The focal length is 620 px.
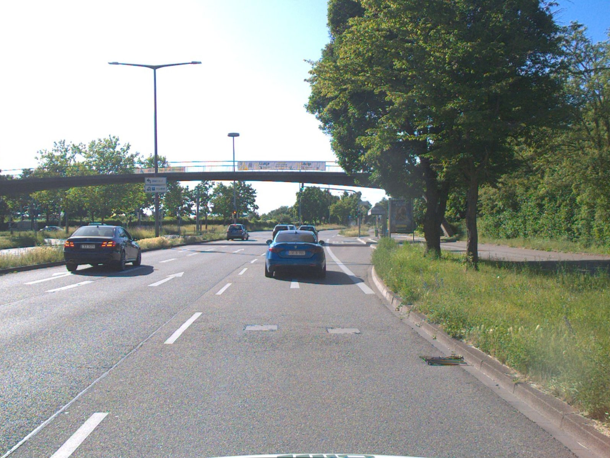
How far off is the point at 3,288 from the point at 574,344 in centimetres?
1340

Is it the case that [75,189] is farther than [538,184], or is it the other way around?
[75,189]

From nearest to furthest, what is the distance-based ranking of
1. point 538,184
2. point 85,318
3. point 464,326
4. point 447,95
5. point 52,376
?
point 52,376 < point 464,326 < point 85,318 < point 447,95 < point 538,184

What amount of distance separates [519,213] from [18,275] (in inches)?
1071

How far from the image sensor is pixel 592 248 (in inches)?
1012

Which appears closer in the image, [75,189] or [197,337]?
[197,337]

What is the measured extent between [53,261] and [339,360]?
18.9 metres

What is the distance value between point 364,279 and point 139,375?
13.1 m

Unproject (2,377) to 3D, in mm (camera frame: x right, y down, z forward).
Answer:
(-3125, 1461, 6320)

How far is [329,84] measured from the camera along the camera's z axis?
58.7 feet

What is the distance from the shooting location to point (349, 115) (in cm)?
2207

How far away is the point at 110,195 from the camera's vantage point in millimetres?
64128

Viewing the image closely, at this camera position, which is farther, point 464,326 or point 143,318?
point 143,318

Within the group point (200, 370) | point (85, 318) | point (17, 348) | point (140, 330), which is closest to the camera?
point (200, 370)

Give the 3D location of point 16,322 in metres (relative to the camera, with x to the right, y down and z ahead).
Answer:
(-4.74, 1.46, 10.01)

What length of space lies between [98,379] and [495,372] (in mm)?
4200

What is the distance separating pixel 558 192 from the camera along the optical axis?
3120cm

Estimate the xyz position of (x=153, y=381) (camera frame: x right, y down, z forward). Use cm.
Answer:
(-155, 148, 628)

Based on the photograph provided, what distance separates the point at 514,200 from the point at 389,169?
16395mm

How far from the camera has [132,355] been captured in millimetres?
7561

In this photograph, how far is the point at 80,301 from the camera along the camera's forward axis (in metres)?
12.8

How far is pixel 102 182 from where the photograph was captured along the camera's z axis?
57458 millimetres

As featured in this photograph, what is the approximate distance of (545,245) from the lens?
29.9m
